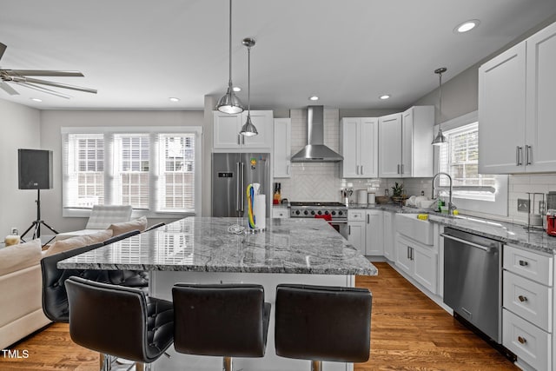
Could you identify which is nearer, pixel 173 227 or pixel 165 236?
pixel 165 236

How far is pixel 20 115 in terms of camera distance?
15.9 feet

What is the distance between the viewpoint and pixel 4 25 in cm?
238

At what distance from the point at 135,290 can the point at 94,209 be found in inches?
187

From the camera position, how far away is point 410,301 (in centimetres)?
297

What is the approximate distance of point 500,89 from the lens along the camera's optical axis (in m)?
2.26

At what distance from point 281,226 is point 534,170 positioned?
6.32ft

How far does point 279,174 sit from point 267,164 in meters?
0.53

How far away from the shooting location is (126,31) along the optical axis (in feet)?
8.13

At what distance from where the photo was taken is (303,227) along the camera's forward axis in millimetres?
2211

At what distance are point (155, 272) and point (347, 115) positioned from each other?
14.3 ft

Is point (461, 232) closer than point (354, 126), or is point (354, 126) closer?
point (461, 232)

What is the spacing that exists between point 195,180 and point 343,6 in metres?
3.94

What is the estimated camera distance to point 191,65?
3.21 metres

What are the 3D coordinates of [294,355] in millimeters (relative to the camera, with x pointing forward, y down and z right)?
(1043, 659, 66)

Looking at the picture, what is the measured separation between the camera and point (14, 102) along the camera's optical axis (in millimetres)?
4703

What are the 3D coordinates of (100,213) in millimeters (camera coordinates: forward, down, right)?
(4840, 499, -3190)

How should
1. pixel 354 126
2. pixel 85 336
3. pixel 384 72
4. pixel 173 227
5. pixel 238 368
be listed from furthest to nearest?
pixel 354 126
pixel 384 72
pixel 173 227
pixel 238 368
pixel 85 336

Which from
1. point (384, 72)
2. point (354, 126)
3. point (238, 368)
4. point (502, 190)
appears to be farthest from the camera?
point (354, 126)

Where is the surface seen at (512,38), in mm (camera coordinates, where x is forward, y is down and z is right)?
(2572, -1401, 2235)

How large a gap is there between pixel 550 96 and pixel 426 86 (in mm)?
2152

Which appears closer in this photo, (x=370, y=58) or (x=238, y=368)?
(x=238, y=368)

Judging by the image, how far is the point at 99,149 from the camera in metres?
5.23
